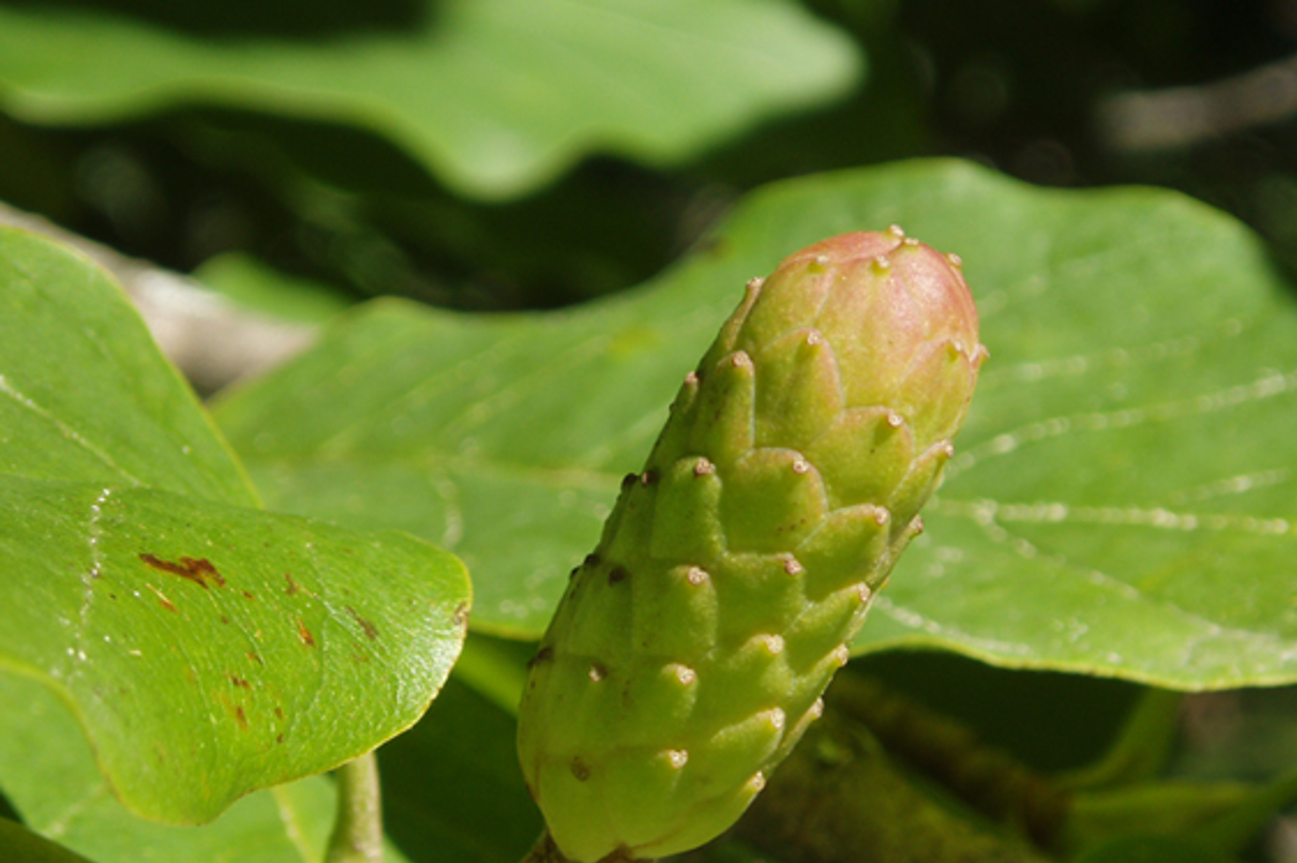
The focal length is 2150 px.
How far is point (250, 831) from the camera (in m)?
0.250
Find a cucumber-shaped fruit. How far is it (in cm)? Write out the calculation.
Position in the image: (748, 548)
Endpoints: (573, 857), (919, 243)
Span in pixels = sqrt((919 - 573)^2 + (857 - 243)^2) = 705 px
True span ≈ 6.3 cm
Distance = focal length * true span / span in pixels = 2150 * 6.3 / 705 = 19.2 cm
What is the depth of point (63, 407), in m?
0.226
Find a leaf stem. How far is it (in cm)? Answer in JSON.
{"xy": [356, 845], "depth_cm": 22.4}
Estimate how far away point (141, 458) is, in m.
0.228
